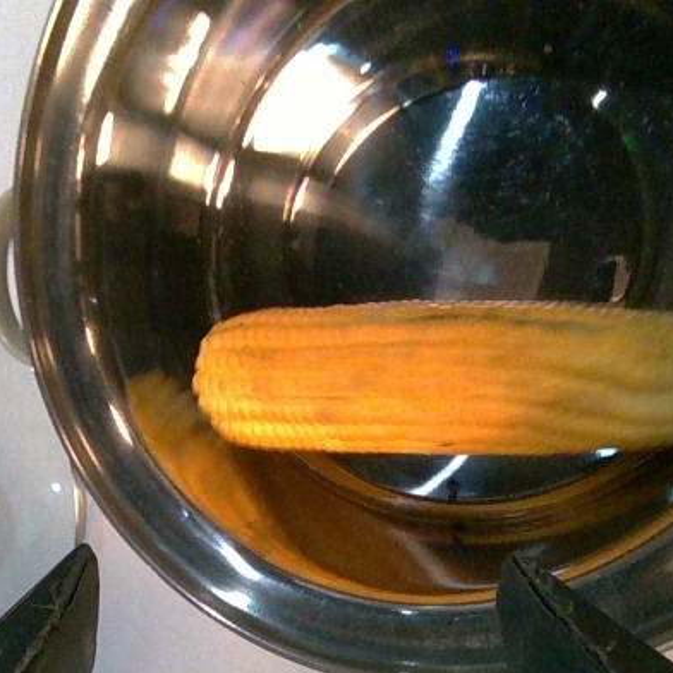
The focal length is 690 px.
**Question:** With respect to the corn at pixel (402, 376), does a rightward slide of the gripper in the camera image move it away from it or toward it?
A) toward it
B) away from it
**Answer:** A)

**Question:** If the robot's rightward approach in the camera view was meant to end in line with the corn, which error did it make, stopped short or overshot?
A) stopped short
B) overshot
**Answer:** A)

